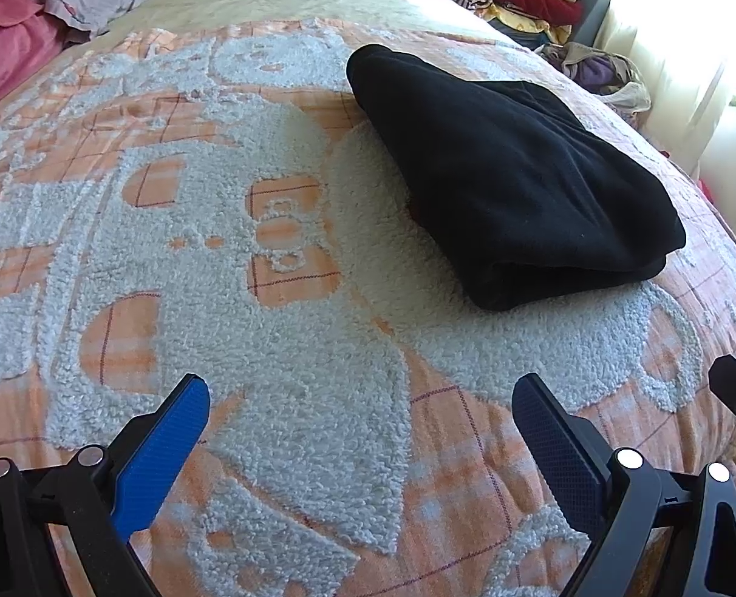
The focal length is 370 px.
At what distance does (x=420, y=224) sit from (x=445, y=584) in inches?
7.86

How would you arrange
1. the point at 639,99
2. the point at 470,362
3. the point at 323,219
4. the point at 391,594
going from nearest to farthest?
the point at 391,594 < the point at 470,362 < the point at 323,219 < the point at 639,99

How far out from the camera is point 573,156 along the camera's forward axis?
21.2cm

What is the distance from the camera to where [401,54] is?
0.28 metres

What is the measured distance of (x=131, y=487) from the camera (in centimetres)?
6.2

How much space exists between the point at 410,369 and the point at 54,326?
183mm

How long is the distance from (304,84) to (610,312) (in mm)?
339

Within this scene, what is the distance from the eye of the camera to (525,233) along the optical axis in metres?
0.17

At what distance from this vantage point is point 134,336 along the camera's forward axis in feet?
0.50

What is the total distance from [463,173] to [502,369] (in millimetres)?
104

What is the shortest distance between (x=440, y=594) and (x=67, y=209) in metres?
0.30

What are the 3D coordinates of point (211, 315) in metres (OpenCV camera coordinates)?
(-0.075, 0.009, 0.169)

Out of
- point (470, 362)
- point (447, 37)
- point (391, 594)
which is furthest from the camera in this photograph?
point (447, 37)

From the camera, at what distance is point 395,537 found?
0.13 meters

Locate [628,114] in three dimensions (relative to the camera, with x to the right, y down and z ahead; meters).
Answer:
(1.060, -0.719, 1.106)

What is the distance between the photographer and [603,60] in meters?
1.10

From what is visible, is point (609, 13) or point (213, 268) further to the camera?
point (609, 13)

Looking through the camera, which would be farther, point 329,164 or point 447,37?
point 447,37

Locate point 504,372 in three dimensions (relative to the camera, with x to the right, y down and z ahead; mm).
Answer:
(68, 37, 177)

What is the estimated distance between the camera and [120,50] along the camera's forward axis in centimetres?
33.9

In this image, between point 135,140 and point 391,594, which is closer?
point 391,594

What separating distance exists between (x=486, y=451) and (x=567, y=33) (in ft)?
6.49

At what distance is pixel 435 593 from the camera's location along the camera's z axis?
0.11 metres
